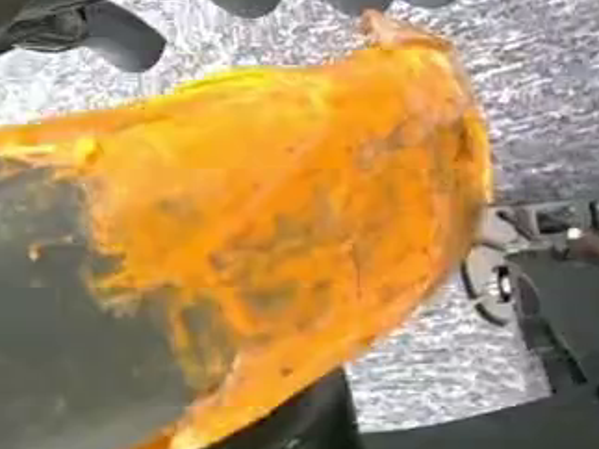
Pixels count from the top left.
Q1. Depth check: which is nearer the camera, the point at (596, 427) or the point at (336, 38)?
A1. the point at (596, 427)

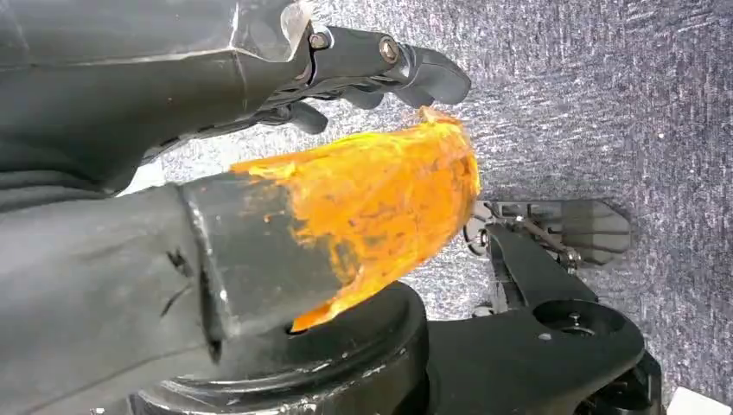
Q2. Depth check: which is nearer the camera, the point at (233, 388) or the point at (654, 89)?
A2. the point at (233, 388)

